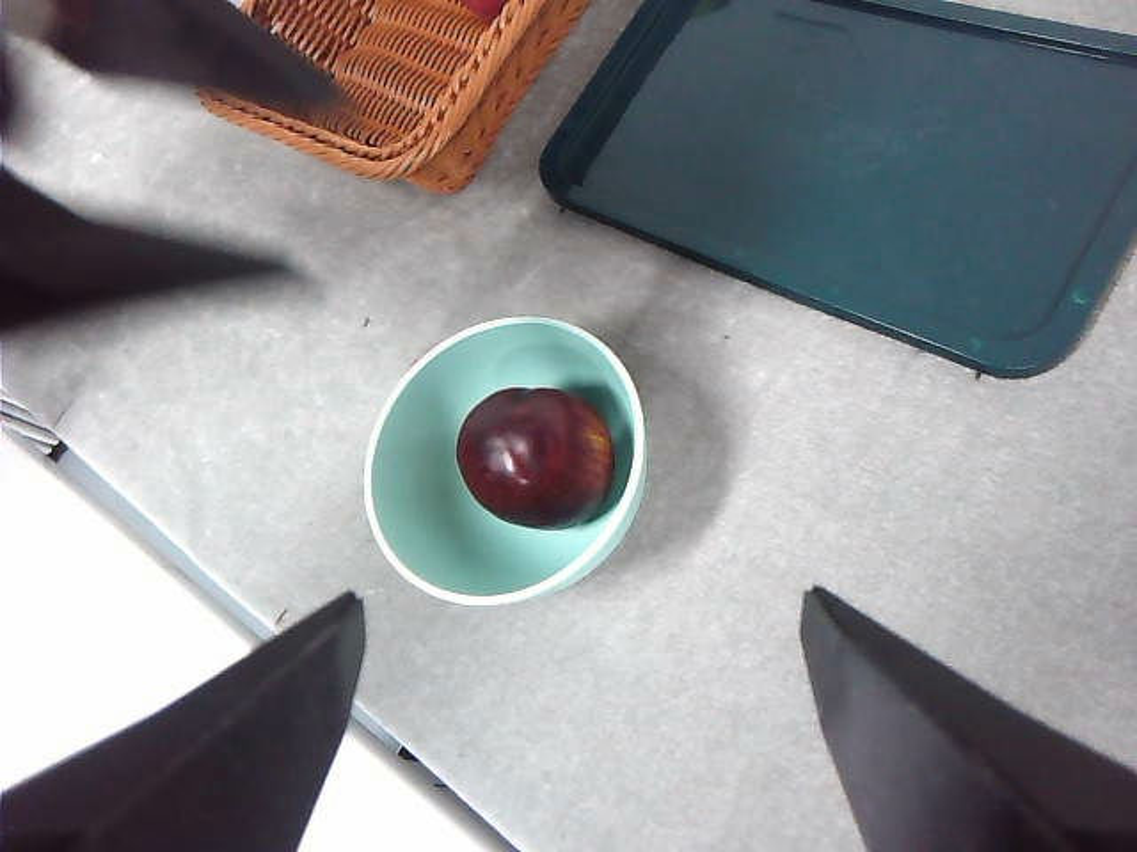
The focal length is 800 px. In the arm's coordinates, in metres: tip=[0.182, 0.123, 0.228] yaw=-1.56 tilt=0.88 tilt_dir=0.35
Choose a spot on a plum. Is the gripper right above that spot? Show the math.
Plum: at (533, 457)
Where the gripper would land: (783, 729)
Offset right in the image ≈ -0.076 m
Offset up in the image ≈ 0.093 m
Image right, in the arm's axes = (cos(yaw), sin(yaw)) = (cos(-1.56), sin(-1.56)) = (0.011, -1.000)
Image up, in the arm's axes = (-sin(yaw), cos(yaw)) = (1.000, 0.011)
Move = offset right * image right + offset up * image up = -0.076 * (0.011, -1.000) + 0.093 * (1.000, 0.011) = (0.092, 0.077) m
Goal = tip + move = (0.182, 0.123) + (0.092, 0.077) = (0.274, 0.200) m
Length of the move = sqrt(0.092^2 + 0.077^2) = 0.120 m
Lined up (within 0.02 m)? 0.120 >= 0.02, so no
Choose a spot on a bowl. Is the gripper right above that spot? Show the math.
Bowl: at (427, 517)
Where the gripper would land: (783, 729)
Offset right in the image ≈ -0.132 m
Offset up in the image ≈ 0.080 m
Image right, in the arm's axes = (cos(yaw), sin(yaw)) = (cos(-1.56), sin(-1.56)) = (0.011, -1.000)
Image up, in the arm's axes = (-sin(yaw), cos(yaw)) = (1.000, 0.011)
Move = offset right * image right + offset up * image up = -0.132 * (0.011, -1.000) + 0.080 * (1.000, 0.011) = (0.079, 0.133) m
Goal = tip + move = (0.182, 0.123) + (0.079, 0.133) = (0.261, 0.256) m
Length of the move = sqrt(0.079^2 + 0.133^2) = 0.155 m
Lined up (within 0.02 m)? 0.155 >= 0.02, so no
